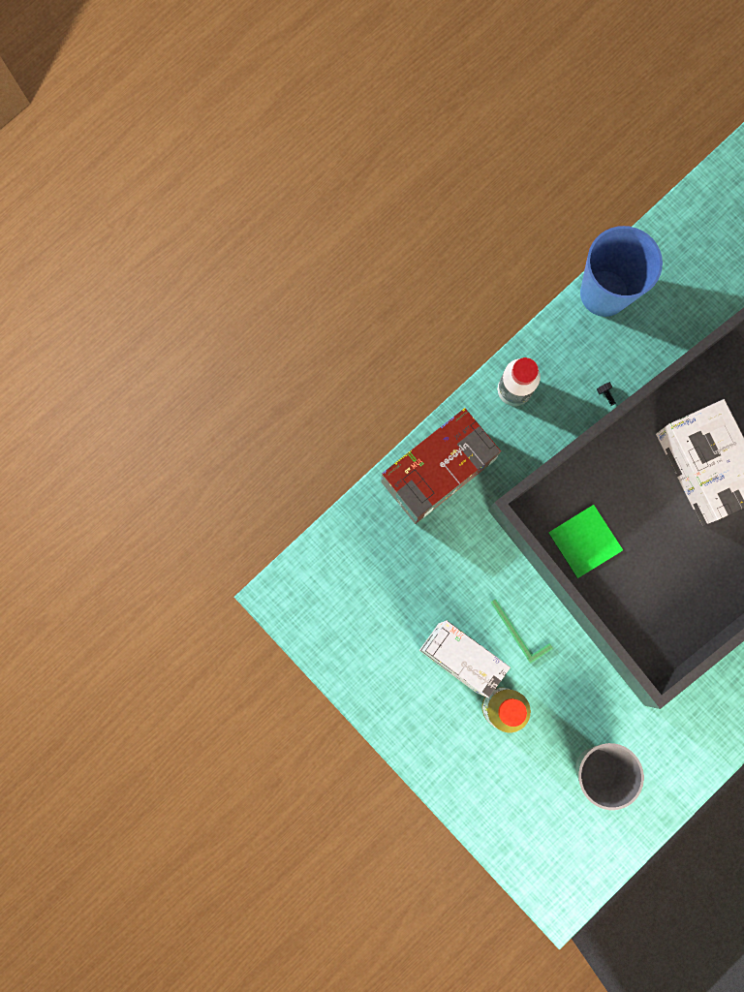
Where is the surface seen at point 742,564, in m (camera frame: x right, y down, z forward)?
(0.452, 0.083, 1.333)

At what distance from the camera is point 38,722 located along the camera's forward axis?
2159 mm

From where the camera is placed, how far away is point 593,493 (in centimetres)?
134.5

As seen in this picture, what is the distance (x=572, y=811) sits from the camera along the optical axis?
4.251 ft

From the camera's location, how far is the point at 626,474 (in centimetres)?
134.8

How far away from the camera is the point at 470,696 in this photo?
4.311 ft

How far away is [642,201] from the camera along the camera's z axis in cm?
230.6

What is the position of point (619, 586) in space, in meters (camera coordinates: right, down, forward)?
(0.301, 0.110, 1.329)

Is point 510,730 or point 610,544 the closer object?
point 510,730

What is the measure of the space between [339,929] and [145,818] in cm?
43.3

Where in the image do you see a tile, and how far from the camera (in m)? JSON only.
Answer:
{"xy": [585, 542], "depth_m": 1.333}

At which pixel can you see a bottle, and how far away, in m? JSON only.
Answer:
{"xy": [518, 382], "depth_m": 1.275}

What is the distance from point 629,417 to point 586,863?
0.540m

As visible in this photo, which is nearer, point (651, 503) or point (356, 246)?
point (651, 503)

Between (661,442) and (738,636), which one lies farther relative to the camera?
(661,442)

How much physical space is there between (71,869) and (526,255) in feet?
5.044

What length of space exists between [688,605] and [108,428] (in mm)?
1328

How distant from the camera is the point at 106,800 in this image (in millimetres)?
2138

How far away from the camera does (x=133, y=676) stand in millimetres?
2171
